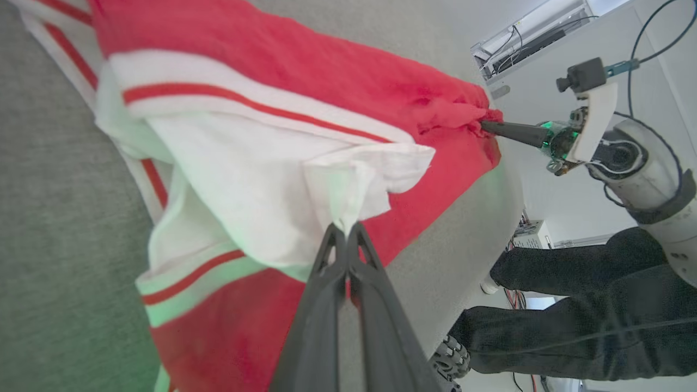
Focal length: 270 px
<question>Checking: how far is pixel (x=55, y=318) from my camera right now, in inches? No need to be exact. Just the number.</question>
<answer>3</answer>
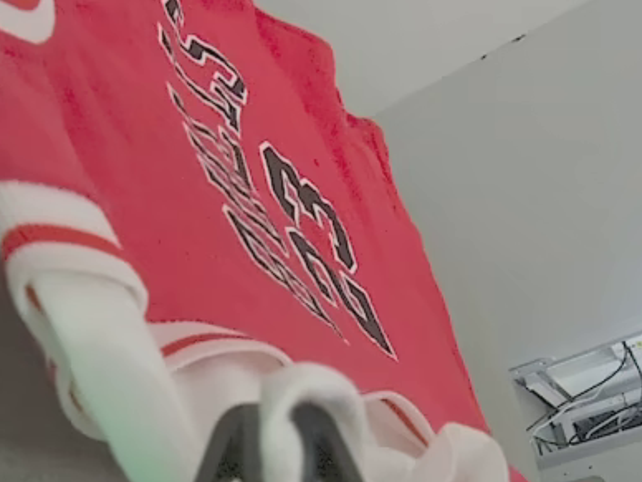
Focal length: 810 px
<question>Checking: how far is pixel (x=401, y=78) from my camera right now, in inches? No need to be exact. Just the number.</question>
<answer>32</answer>
